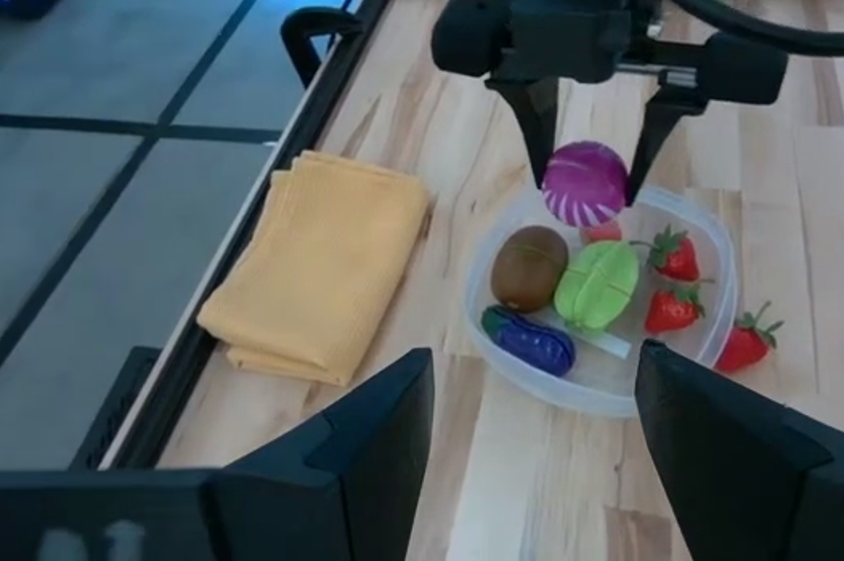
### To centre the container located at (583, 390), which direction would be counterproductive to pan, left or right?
left

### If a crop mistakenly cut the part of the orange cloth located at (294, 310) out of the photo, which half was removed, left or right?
left

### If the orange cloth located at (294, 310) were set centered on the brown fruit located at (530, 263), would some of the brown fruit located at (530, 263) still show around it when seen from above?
no

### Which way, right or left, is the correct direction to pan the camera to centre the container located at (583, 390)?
right

